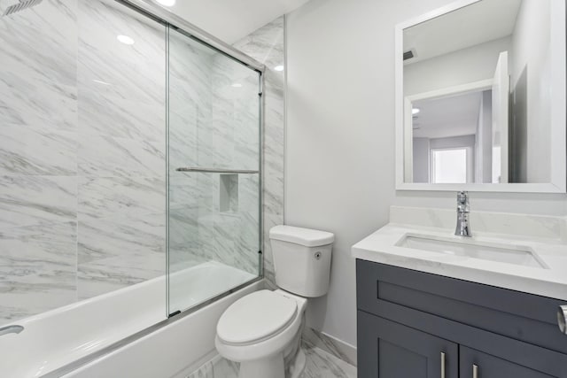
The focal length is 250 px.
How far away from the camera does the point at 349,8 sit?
1514 mm

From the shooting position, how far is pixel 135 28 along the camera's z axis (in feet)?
5.81

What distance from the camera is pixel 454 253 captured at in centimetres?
107

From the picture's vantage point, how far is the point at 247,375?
1.23m

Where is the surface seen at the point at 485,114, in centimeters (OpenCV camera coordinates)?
(94, -34, 114)

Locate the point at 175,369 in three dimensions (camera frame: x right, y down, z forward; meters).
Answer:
(-0.58, 0.97, 1.33)

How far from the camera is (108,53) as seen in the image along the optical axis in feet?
5.40

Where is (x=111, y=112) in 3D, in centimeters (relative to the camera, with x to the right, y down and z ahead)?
(-116, -51, 167)

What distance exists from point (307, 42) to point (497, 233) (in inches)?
61.5

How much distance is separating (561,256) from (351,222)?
866 mm

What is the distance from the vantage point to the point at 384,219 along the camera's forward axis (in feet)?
4.62

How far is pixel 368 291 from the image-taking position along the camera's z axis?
0.92 metres

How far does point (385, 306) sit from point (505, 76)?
3.67ft

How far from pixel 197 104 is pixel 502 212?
1644 mm

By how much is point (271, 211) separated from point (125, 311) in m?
1.21

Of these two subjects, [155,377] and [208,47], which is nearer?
[155,377]

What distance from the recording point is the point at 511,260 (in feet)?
3.17

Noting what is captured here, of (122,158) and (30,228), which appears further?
(122,158)

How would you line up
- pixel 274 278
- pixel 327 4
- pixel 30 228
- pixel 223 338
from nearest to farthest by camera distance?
pixel 223 338
pixel 30 228
pixel 327 4
pixel 274 278

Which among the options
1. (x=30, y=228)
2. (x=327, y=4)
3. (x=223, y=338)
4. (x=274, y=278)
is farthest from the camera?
(x=274, y=278)

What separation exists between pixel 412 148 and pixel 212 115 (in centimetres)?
119

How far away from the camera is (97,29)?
1588mm

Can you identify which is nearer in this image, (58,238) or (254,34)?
(58,238)
